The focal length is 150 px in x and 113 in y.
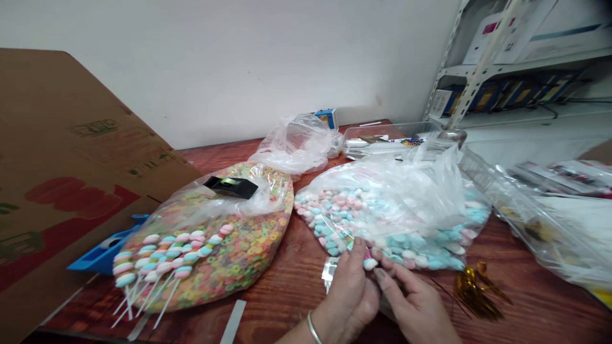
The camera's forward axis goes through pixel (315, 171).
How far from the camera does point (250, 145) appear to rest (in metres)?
1.164

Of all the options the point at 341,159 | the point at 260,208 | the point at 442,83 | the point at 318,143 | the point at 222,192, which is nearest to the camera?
the point at 260,208

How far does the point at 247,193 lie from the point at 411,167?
47.6 centimetres

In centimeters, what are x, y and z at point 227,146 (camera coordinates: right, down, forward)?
(-69.0, -25.9, 118.5)

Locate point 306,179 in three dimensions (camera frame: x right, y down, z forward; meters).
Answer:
(-0.039, 0.048, 0.635)

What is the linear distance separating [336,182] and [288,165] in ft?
0.557

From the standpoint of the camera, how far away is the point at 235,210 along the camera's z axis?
1.367 feet

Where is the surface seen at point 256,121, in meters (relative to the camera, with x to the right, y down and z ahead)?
(-0.398, -0.449, 1.015)

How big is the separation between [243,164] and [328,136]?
0.376 m

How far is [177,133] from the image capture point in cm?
112.7

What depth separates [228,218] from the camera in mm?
420

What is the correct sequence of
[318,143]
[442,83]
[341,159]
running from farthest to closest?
[442,83]
[341,159]
[318,143]

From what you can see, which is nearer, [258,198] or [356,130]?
[258,198]

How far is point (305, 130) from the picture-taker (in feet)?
2.069

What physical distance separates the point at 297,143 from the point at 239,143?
75.6 cm

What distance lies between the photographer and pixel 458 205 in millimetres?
280

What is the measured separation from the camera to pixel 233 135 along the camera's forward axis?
110.5 cm

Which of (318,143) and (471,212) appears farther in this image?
(318,143)

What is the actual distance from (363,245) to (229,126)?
3.956ft

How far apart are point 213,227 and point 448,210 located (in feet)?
1.825

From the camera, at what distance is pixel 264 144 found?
31.48 inches

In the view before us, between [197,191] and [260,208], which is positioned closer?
[260,208]

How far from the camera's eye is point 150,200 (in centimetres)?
58.3
